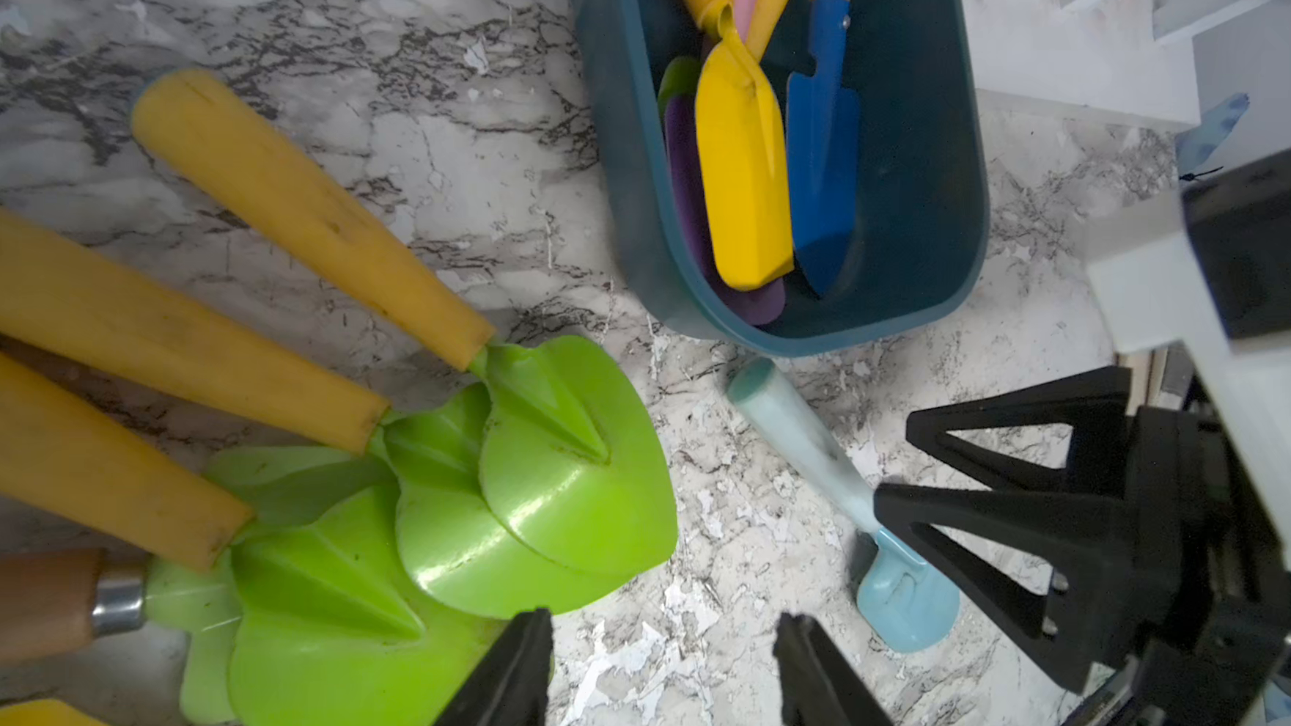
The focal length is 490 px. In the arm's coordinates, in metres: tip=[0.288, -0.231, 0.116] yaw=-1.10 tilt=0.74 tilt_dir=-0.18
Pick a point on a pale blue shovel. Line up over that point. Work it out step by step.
Pale blue shovel: at (907, 598)
Where the gripper would land: (549, 544)
Error right in the picture: about 0.190 m
Error up in the picture: about -0.051 m
Picture right, in the arm's axes = (cos(yaw), sin(yaw)) = (cos(-1.10), sin(-1.10)) = (0.454, -0.891)
Picture up, in the arm's axes = (-sin(yaw), cos(yaw)) = (0.891, 0.454)
Move = error right * picture right + error up * picture up = 0.190 * (0.454, -0.891) + (-0.051) * (0.891, 0.454) = (0.041, -0.192) m
Goal = tip + move = (0.288, -0.231) + (0.041, -0.192) = (0.329, -0.423) m
Distance to move = sqrt(0.041^2 + (-0.192)^2) = 0.196 m
Lined up already (within 0.02 m)? 0.196 >= 0.02, so no
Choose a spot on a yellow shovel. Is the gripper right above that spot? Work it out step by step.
Yellow shovel: at (736, 103)
Where the gripper would land: (549, 544)
Error right in the picture: about 0.060 m
Error up in the picture: about 0.147 m
Picture right, in the arm's axes = (cos(yaw), sin(yaw)) = (cos(-1.10), sin(-1.10)) = (0.454, -0.891)
Picture up, in the arm's axes = (-sin(yaw), cos(yaw)) = (0.891, 0.454)
Move = error right * picture right + error up * picture up = 0.060 * (0.454, -0.891) + 0.147 * (0.891, 0.454) = (0.158, 0.013) m
Goal = tip + move = (0.288, -0.231) + (0.158, 0.013) = (0.446, -0.218) m
Distance to move = sqrt(0.158^2 + 0.013^2) = 0.159 m
Lined up (within 0.02 m)? 0.159 >= 0.02, so no
